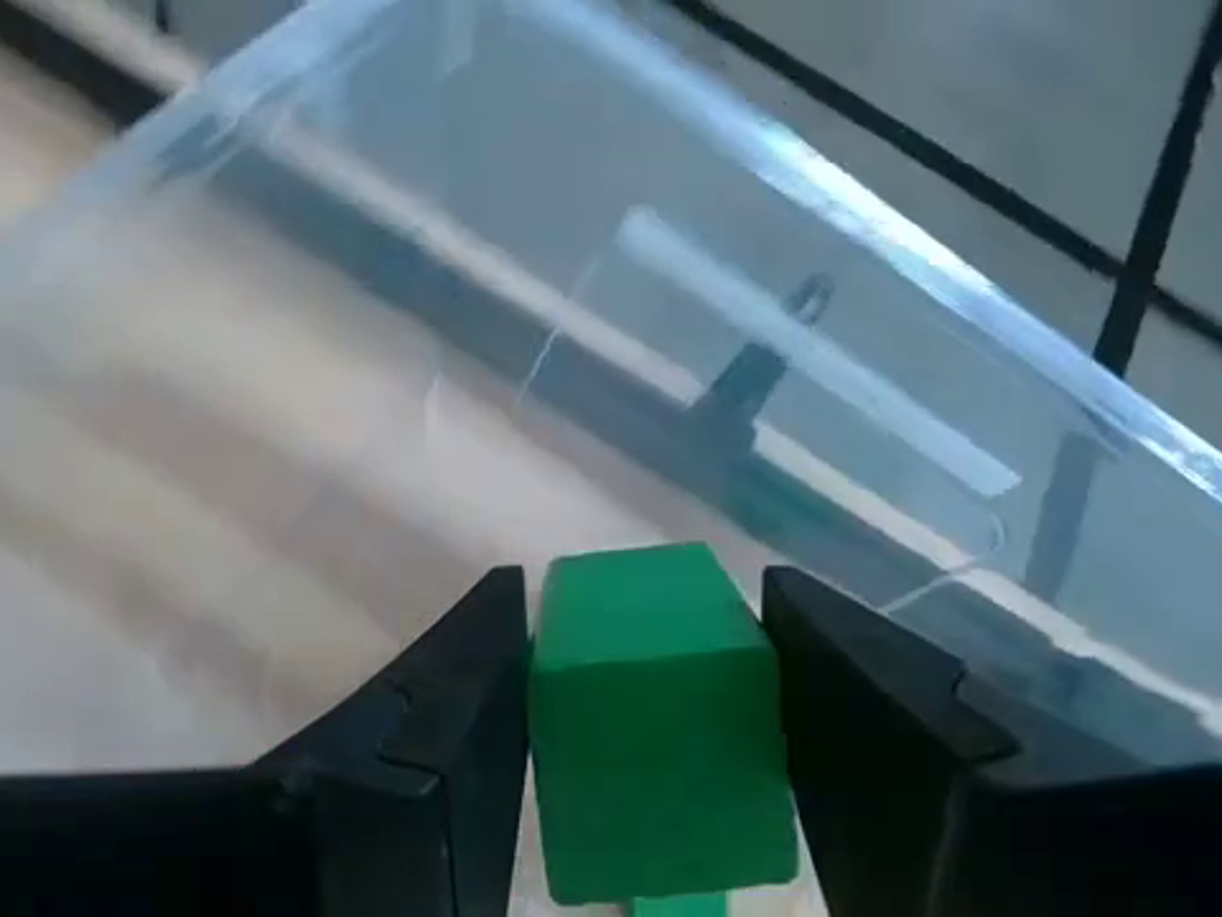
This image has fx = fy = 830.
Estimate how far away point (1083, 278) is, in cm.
161.6
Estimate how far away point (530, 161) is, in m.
0.197
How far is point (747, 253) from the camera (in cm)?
18.6
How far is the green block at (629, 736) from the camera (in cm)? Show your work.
Actual span ≈ 2.7 cm
Opposite edges: (529, 749), (780, 719)
Span in pixels = √((780 − 529)² + (749 − 719)²) = 253 px
Distance from the camera = focal length × actual span ÷ span in pixels = 830 × 2.7 ÷ 253 = 8.9 cm
